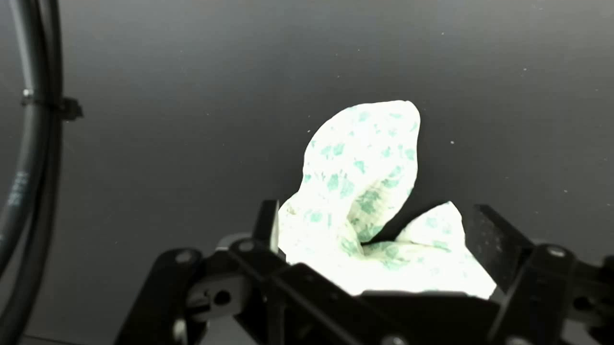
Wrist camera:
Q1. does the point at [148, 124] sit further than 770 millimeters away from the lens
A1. no

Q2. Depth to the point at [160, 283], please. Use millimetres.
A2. 95

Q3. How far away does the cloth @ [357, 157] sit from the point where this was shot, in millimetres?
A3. 281

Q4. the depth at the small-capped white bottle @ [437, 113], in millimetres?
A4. not found

